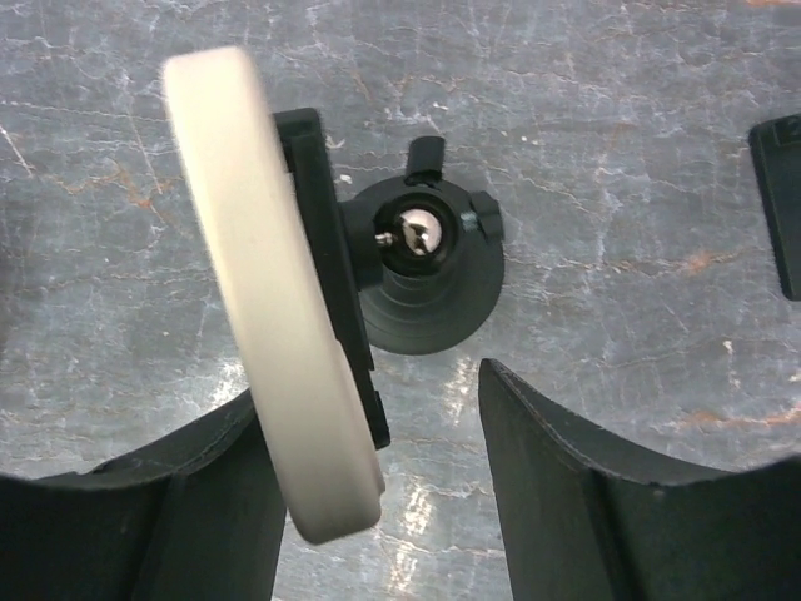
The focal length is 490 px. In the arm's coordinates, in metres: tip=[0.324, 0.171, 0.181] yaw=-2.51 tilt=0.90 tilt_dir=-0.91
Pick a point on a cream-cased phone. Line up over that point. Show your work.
Cream-cased phone: at (275, 288)
Going straight down, the gripper lands at: (392, 369)
Offset right in the picture ≈ -0.015 m
Offset up in the picture ≈ 0.021 m
Picture right, in the arm's axes = (cos(yaw), sin(yaw)) = (cos(-2.51), sin(-2.51)) = (-0.807, -0.590)
Picture up, in the arm's axes = (-sin(yaw), cos(yaw)) = (0.590, -0.807)
Move = offset right × picture right + offset up × picture up = -0.015 × (-0.807, -0.590) + 0.021 × (0.590, -0.807) = (0.024, -0.008) m
New position = tip + move = (0.324, 0.171) + (0.024, -0.008) = (0.348, 0.163) m
Length of the move = √(0.024² + (-0.008)²) = 0.025 m
Lined up already (within 0.02 m)? 0.025 ≥ 0.02, so no
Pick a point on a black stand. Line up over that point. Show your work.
Black stand: at (432, 294)
Going straight down, the gripper lands at: (392, 369)
Offset right in the picture ≈ 0.019 m
Offset up in the picture ≈ 0.031 m
Picture right, in the arm's axes = (cos(yaw), sin(yaw)) = (cos(-2.51), sin(-2.51)) = (-0.807, -0.590)
Picture up, in the arm's axes = (-sin(yaw), cos(yaw)) = (0.590, -0.807)
Move = offset right × picture right + offset up × picture up = 0.019 × (-0.807, -0.590) + 0.031 × (0.590, -0.807) = (0.003, -0.036) m
New position = tip + move = (0.324, 0.171) + (0.003, -0.036) = (0.327, 0.135) m
Length of the move = √(0.003² + (-0.036)²) = 0.036 m
Lined up already (within 0.02 m)? 0.036 ≥ 0.02, so no
